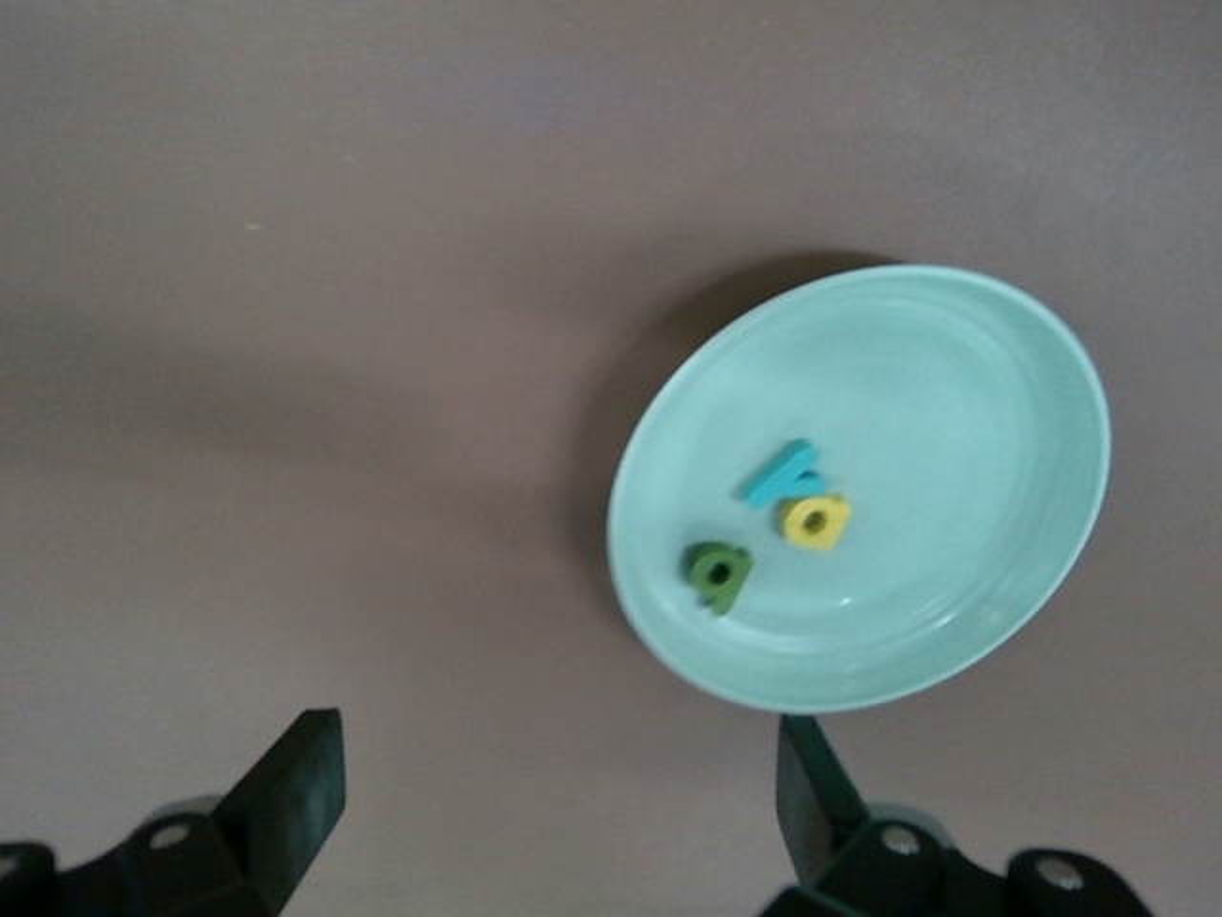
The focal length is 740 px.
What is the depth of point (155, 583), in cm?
30.2
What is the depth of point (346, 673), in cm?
33.1
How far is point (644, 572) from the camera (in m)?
0.302
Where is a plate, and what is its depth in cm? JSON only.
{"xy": [948, 402], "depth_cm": 29.3}
